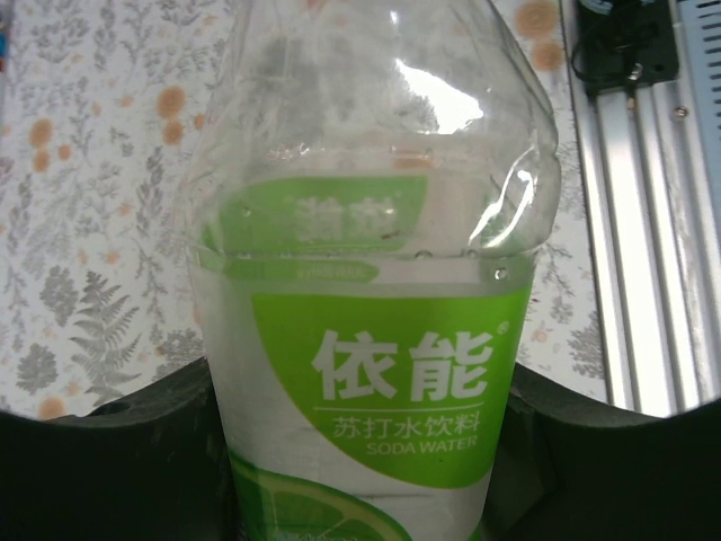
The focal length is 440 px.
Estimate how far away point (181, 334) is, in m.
0.467
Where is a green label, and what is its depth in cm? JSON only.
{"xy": [401, 380], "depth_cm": 6.5}
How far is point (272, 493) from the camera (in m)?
0.079
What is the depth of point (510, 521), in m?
0.079
